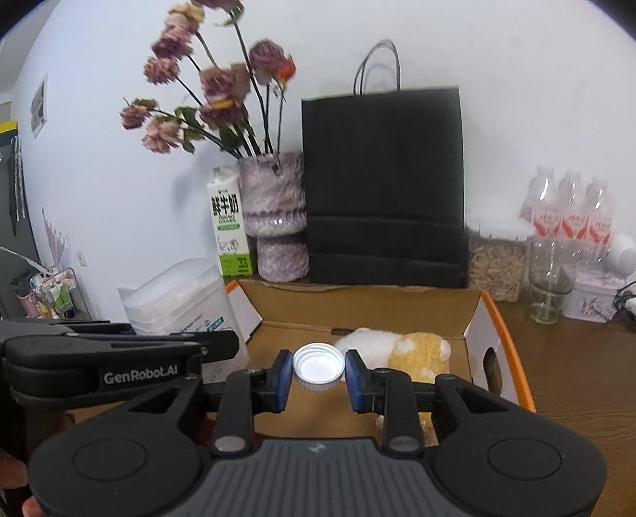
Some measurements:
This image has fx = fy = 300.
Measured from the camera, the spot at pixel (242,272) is 0.617 meters away.
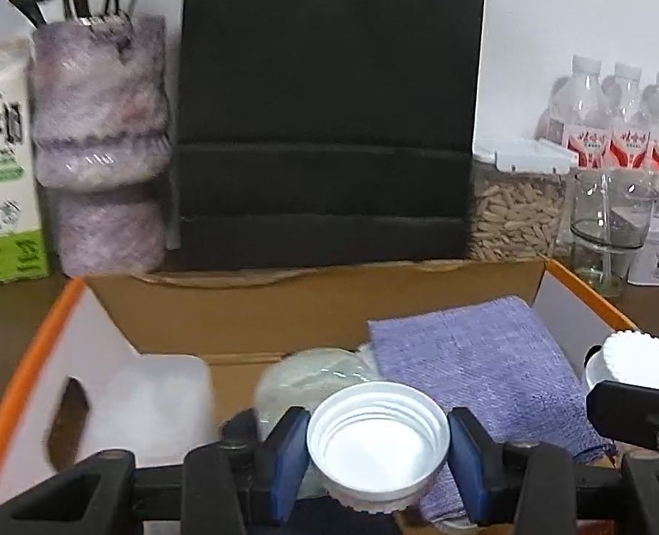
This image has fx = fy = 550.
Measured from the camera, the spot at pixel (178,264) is 0.529 meters away.
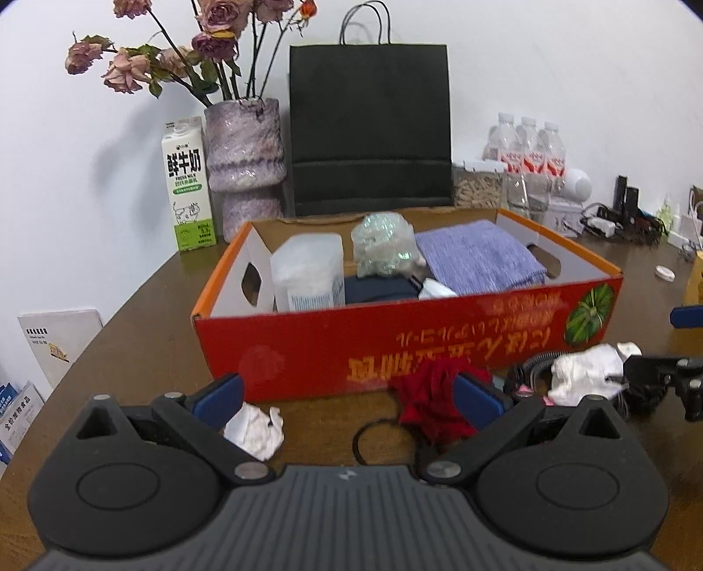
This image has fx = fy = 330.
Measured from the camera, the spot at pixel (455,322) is 0.192 meters away.
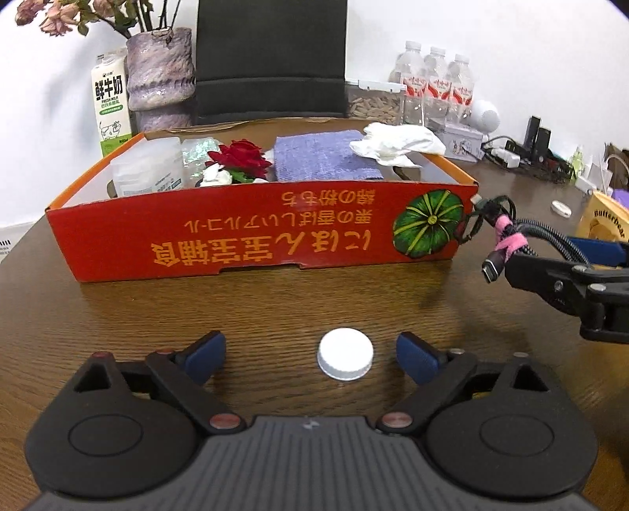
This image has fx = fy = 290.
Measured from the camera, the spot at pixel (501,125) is 0.589 meters away.
